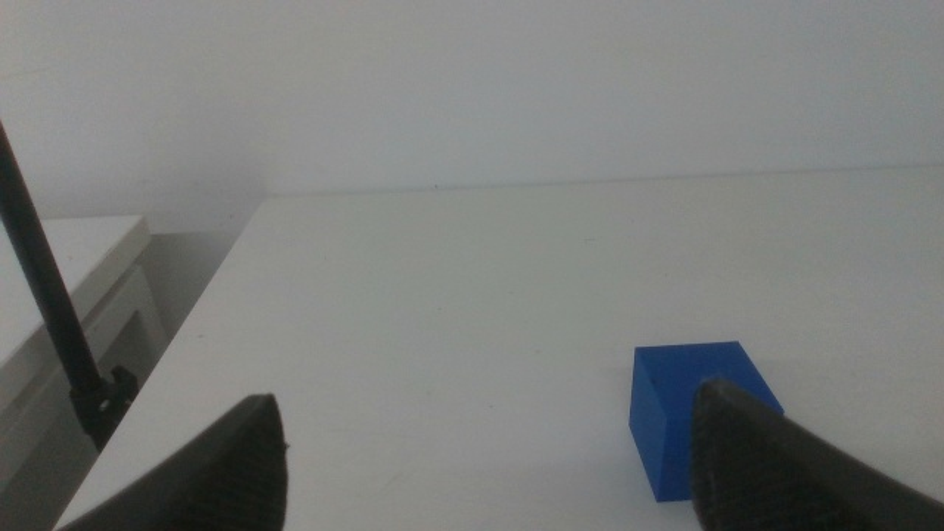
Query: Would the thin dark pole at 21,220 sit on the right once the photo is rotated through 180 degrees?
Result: Yes.
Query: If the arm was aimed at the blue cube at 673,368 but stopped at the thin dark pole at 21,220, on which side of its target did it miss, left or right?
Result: Left.
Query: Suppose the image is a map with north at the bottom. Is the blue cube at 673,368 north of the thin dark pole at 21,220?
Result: Yes.
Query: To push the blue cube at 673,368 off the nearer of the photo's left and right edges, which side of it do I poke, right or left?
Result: Left.
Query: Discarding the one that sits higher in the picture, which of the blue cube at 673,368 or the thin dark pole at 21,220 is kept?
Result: The blue cube.
